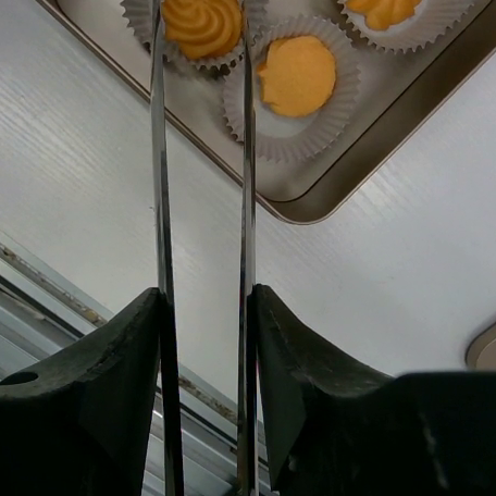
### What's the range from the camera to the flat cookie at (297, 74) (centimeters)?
about 22.5 cm

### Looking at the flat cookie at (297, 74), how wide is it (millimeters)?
about 40 mm

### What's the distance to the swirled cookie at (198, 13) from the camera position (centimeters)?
about 19.0 cm

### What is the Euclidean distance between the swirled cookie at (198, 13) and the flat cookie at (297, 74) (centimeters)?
about 6.2 cm

